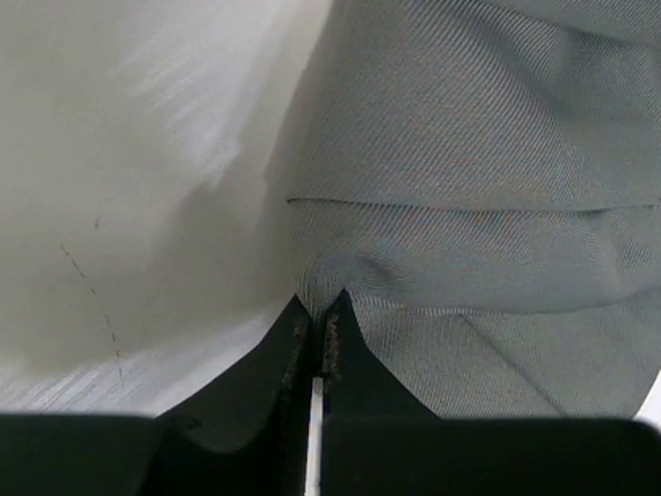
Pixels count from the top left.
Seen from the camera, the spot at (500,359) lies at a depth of 0.183 meters.
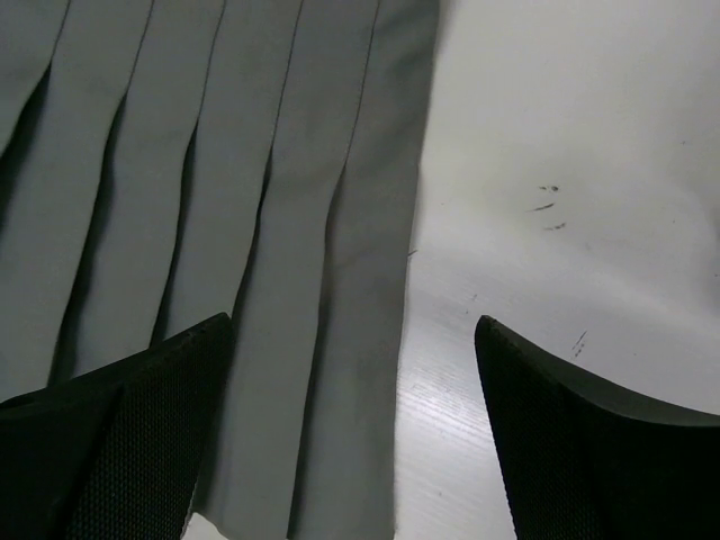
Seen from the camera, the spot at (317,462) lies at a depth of 0.283 meters.
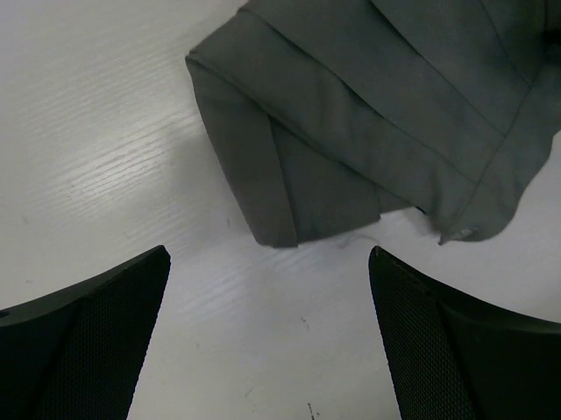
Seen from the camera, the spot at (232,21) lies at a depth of 0.203 meters.
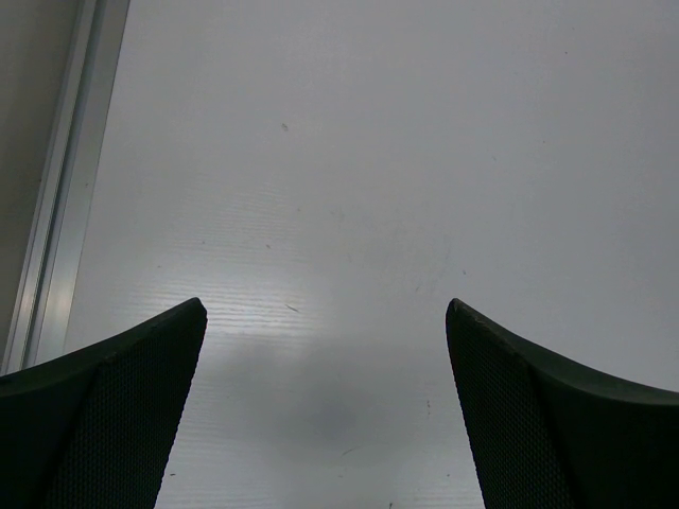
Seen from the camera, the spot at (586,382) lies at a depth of 0.075 meters.
